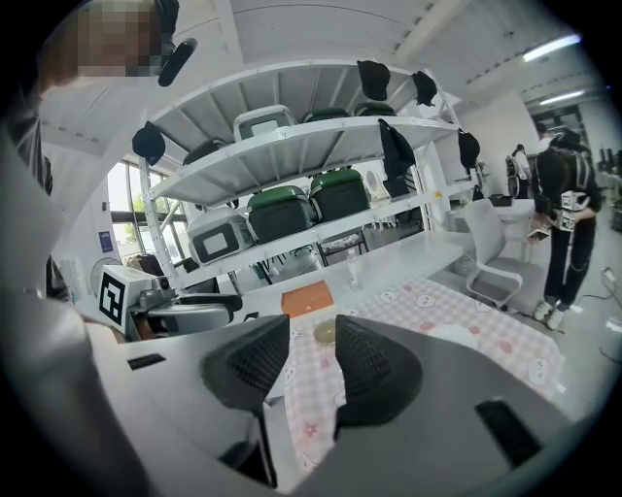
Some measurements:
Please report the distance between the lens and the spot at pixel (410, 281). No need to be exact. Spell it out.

sixty-three centimetres

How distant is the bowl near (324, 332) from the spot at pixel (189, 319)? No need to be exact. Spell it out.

forty-eight centimetres

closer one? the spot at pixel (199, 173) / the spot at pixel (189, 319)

the spot at pixel (189, 319)

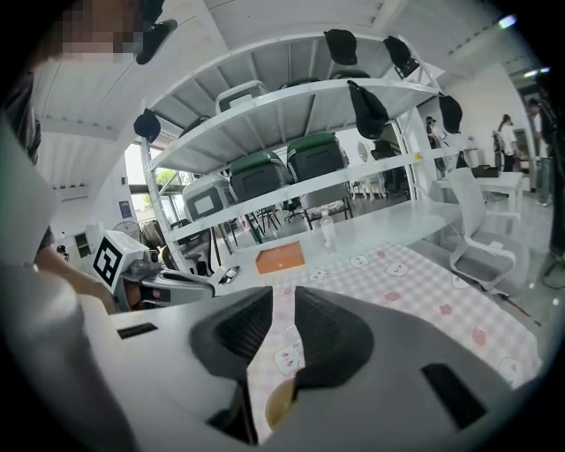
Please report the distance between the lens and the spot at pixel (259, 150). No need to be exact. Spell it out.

one hundred five centimetres

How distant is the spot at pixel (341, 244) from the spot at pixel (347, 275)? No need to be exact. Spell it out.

twenty-seven centimetres

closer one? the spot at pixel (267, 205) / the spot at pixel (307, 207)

the spot at pixel (267, 205)

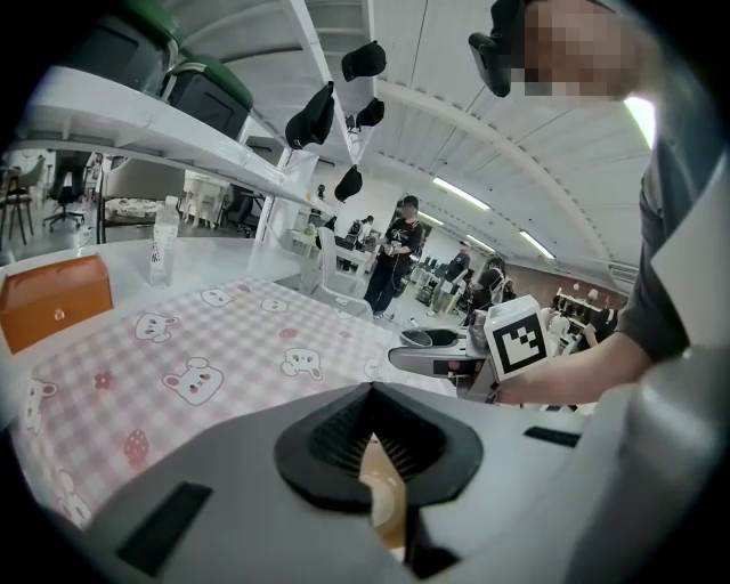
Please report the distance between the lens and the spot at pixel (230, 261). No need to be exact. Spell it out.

sixty-three centimetres

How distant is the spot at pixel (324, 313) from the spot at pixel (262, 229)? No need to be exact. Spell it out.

one hundred thirty-one centimetres

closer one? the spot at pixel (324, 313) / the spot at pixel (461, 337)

the spot at pixel (461, 337)

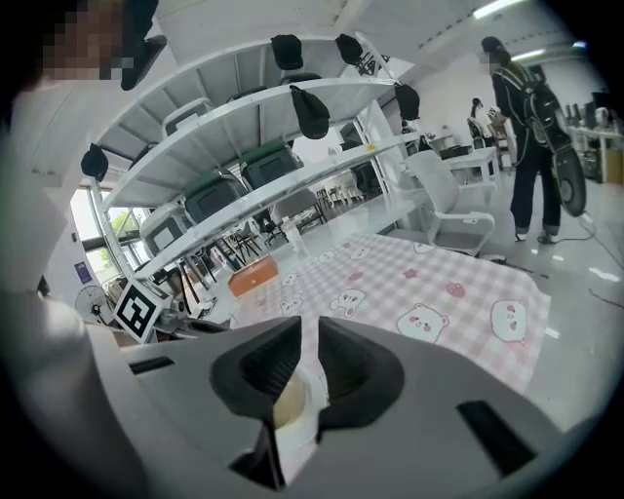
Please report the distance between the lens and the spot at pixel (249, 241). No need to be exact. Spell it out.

three hundred fifty-two centimetres

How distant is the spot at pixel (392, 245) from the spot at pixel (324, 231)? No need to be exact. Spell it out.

sixty-three centimetres

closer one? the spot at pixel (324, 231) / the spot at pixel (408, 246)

the spot at pixel (408, 246)

